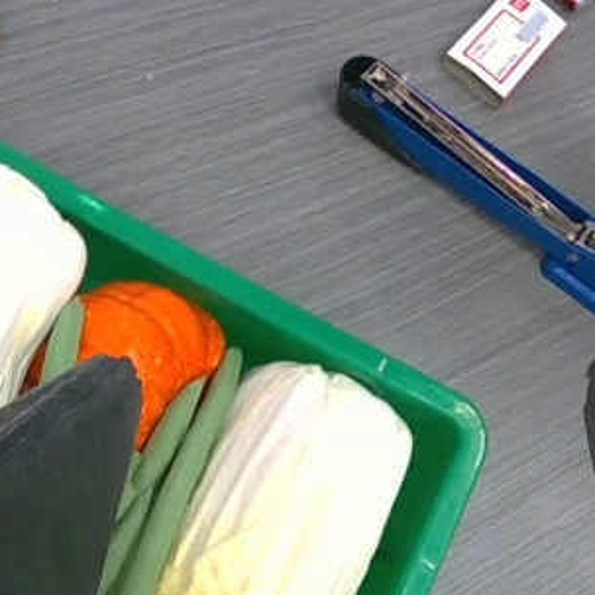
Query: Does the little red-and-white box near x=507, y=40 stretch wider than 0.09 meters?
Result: No
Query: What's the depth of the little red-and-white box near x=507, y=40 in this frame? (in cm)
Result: It's roughly 41.9 centimeters from the lens.
